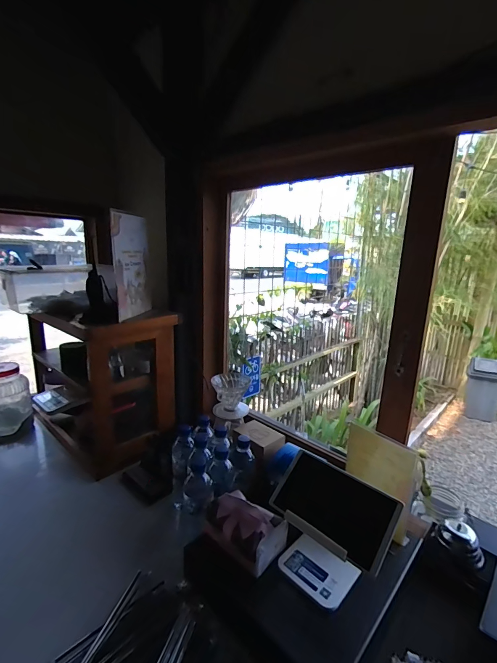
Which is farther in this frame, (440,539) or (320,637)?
(440,539)

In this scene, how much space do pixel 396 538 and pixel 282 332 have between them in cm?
212.7

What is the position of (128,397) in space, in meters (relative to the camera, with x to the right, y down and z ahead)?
(-0.367, 0.203, 1.005)

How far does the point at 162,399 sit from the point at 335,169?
859 millimetres

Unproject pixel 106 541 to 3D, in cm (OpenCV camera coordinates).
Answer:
(-34.4, 50.8, 79.3)

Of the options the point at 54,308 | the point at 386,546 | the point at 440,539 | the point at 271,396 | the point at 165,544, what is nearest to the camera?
the point at 386,546

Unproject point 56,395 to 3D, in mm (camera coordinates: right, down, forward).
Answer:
(-590, 197, 1007)

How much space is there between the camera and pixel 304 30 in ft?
2.37

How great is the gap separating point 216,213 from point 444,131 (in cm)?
64.2

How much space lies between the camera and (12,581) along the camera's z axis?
0.70 meters

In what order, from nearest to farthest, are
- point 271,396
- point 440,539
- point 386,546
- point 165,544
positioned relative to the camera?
point 386,546 < point 440,539 < point 165,544 < point 271,396

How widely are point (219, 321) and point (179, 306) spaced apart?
151 millimetres

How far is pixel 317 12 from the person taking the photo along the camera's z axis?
0.69 meters

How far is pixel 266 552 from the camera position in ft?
1.94

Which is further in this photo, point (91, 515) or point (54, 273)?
point (54, 273)

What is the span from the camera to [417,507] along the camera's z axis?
0.86 meters

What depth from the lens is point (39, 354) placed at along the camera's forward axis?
1.21 metres

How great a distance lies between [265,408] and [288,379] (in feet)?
1.08

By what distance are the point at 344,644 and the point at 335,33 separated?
113.9cm

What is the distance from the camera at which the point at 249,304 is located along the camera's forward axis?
2.71m

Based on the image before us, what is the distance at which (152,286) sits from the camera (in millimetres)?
1074

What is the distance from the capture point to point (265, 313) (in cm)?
280.2

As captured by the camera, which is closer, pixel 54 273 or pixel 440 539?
pixel 440 539
